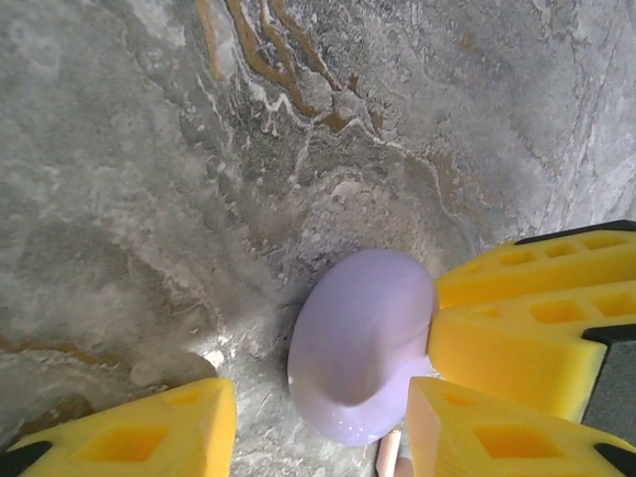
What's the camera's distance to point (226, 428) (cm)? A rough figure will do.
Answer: 9 centimetres.
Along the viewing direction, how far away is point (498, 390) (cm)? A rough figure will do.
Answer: 9 centimetres.
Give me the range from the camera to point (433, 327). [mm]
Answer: 113 millimetres.
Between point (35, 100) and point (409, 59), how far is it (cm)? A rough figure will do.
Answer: 10 centimetres.
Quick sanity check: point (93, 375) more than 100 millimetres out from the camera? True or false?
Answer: False.
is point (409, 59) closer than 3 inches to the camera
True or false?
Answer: False.
